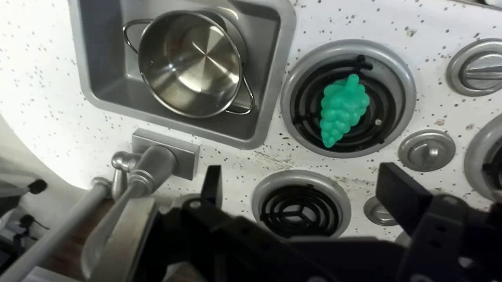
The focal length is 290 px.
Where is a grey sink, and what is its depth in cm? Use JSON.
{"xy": [274, 90], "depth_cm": 32.4}
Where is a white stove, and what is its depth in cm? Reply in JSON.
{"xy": [431, 107], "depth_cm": 29.3}
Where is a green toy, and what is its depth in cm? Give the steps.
Pixel: (343, 103)
Endpoints: (319, 126), (363, 84)
Apparent size = sqrt((363 - 319)**2 + (126 - 84)**2) = 61 px
Real size ~ 5.7 cm
Distance = focal length * real size / apparent size = 290 * 5.7 / 61 = 27.1 cm
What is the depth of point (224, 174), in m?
0.412
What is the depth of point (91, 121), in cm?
42.0
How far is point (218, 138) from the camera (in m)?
0.375
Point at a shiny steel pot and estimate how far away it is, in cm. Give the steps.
Pixel: (192, 66)
Endpoints: (140, 72), (246, 57)
Apparent size = sqrt((246 - 140)**2 + (72 - 57)**2) = 107 px
Real size ~ 13.5 cm
Distance = focal length * real size / apparent size = 290 * 13.5 / 107 = 36.6 cm
